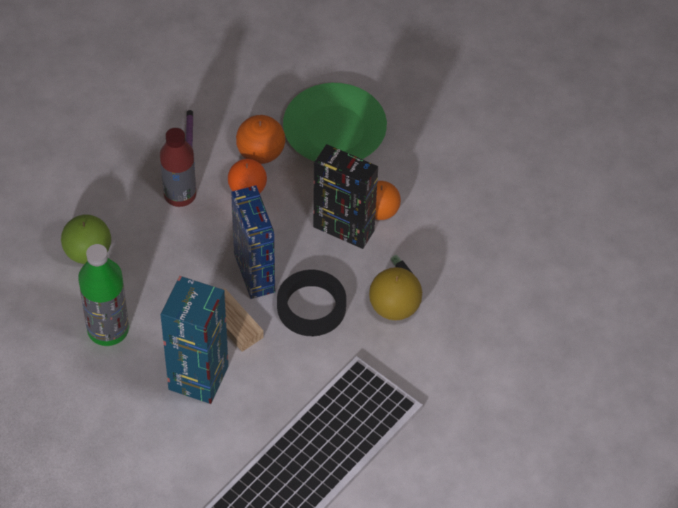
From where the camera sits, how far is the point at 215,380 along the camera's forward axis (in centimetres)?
292.0

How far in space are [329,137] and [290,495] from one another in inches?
26.00

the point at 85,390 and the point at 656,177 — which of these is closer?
the point at 85,390

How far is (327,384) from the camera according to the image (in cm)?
295.1

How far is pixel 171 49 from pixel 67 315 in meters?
0.548

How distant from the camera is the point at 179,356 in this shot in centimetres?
285.8

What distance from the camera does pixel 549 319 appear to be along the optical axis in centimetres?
303.7

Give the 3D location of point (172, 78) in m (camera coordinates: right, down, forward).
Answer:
(-0.278, -0.293, 3.288)

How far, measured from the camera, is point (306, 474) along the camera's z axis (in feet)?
9.389

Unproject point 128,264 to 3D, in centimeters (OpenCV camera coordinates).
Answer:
(-33.0, 1.7, 307.9)

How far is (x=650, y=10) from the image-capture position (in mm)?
3391

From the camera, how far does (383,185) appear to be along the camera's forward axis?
10.179 feet

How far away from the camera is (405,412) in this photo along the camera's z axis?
292.3cm

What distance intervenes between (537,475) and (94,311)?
0.697m

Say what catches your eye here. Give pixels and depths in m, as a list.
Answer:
- bottle (178, 169): 3.060 m

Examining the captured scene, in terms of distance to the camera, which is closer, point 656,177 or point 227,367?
point 227,367

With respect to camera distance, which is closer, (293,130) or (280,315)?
(280,315)

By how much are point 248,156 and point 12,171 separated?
38.3cm
